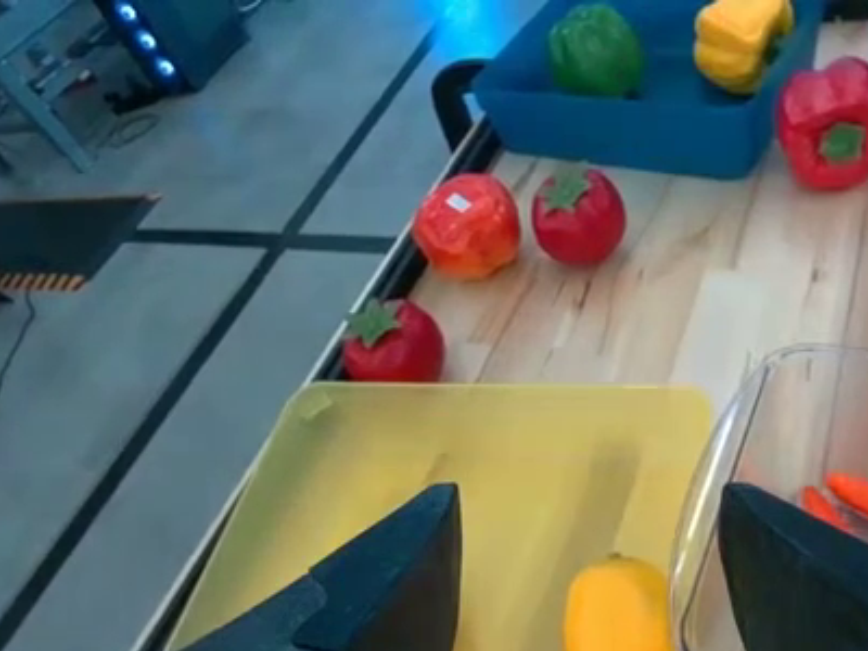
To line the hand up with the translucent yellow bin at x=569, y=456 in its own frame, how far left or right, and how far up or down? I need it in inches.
0.6 inches to the right; 4.8 inches down.
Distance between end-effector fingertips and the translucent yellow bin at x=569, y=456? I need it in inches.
12.4 inches.
